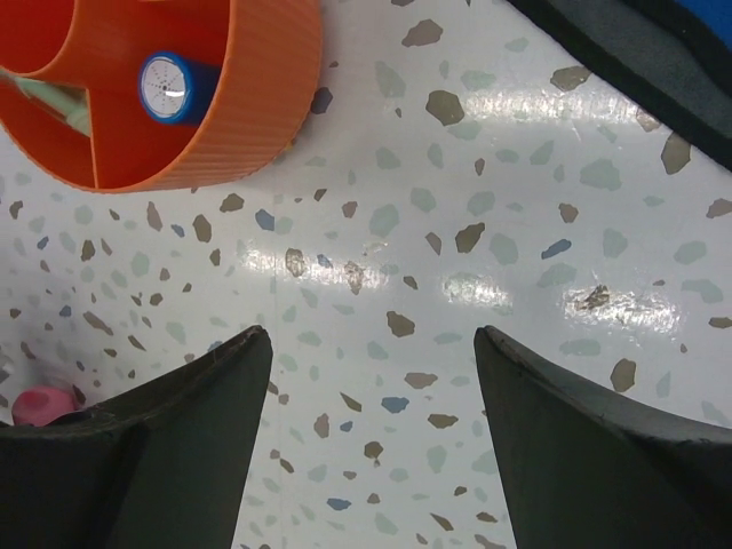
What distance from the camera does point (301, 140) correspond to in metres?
0.265

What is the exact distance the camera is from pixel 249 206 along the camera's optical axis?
28.8 cm

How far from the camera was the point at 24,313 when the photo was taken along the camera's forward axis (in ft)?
1.264

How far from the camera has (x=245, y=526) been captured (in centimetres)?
37.4

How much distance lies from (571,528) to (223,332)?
28.5cm

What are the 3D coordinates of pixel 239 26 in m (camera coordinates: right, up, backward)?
(-0.049, 0.091, -0.160)

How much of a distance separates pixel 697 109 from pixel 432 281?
0.151m

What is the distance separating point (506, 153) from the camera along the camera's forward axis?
0.767ft

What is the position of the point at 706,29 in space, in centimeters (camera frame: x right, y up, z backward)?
(14.1, 10.7, -19.0)

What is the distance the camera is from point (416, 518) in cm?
31.8

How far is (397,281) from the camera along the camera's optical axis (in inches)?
10.71

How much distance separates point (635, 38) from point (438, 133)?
9.7cm

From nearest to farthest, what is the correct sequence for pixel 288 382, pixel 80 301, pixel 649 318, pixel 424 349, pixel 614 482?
pixel 614 482 < pixel 649 318 < pixel 424 349 < pixel 288 382 < pixel 80 301

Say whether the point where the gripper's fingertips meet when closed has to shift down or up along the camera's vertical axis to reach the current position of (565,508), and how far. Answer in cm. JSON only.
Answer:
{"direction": "down", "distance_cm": 2.2}

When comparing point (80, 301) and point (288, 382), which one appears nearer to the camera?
point (288, 382)

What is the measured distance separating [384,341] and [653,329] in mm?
150

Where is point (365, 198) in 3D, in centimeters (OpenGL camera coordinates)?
(-0.6, 4.8, -26.4)

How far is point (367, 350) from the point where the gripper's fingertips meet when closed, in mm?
145

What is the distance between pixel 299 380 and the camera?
31.5 centimetres

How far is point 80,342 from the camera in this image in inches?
14.71

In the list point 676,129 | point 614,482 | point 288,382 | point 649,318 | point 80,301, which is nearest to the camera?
point 614,482

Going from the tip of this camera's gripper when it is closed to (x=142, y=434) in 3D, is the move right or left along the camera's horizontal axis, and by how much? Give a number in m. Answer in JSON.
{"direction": "left", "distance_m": 0.035}

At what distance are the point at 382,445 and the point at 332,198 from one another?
170mm

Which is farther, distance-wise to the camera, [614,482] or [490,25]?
[490,25]

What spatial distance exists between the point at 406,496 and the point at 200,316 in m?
0.195

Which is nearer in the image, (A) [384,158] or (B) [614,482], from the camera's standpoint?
(B) [614,482]

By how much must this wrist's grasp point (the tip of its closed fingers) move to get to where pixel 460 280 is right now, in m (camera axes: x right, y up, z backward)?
(0.051, 0.018, -0.111)
